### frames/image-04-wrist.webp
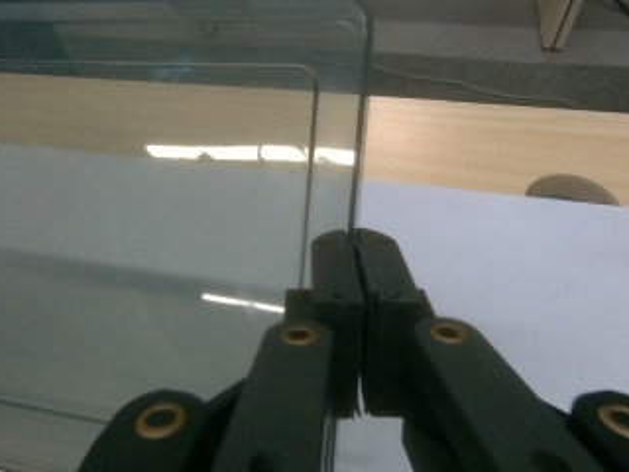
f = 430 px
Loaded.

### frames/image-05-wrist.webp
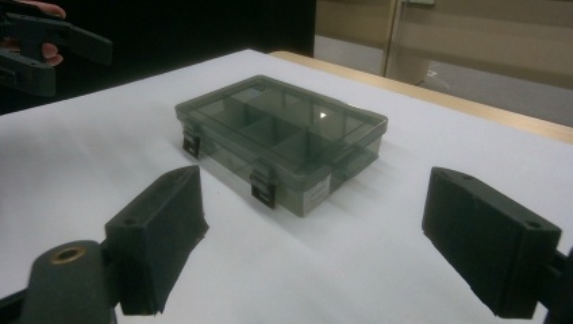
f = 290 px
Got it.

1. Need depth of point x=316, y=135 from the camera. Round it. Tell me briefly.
11 inches from the camera.
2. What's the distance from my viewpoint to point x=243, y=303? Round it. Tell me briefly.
It's 8 inches away.
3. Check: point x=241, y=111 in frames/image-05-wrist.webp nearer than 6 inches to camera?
No.
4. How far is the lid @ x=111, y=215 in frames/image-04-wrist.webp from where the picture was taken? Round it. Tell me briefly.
Approximately 9 inches.
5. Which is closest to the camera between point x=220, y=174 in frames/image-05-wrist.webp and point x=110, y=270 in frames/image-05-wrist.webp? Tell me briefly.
Looks like point x=110, y=270 in frames/image-05-wrist.webp.
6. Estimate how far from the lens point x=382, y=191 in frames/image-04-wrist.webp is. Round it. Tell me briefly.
It's about 9 inches away.
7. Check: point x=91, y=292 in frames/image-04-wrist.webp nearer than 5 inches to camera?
No.
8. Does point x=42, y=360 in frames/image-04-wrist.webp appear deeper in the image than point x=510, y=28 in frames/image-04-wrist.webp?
No.
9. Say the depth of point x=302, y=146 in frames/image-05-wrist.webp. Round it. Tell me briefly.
Estimated at 11 inches.
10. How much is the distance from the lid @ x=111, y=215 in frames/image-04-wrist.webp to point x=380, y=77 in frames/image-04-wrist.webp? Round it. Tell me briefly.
It comes to 52 inches.
